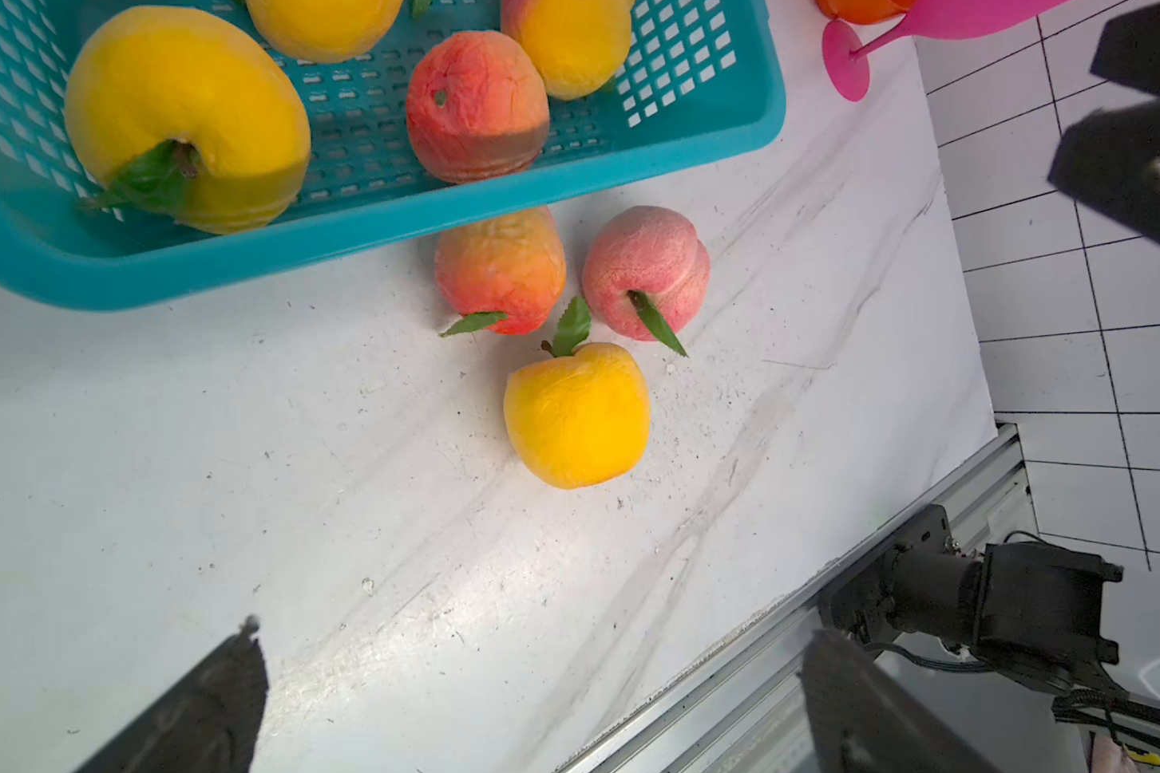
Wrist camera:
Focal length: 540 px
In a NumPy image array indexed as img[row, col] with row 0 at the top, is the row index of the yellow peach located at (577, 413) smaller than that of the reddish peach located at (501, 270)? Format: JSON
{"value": "no"}

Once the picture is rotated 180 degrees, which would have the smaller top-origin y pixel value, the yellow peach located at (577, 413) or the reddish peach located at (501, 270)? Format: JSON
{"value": "the yellow peach"}

